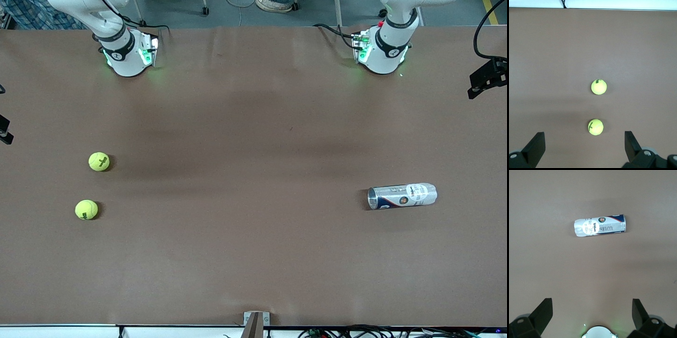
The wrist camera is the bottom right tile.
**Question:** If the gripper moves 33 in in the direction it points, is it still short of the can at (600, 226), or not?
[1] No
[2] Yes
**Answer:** [1] No

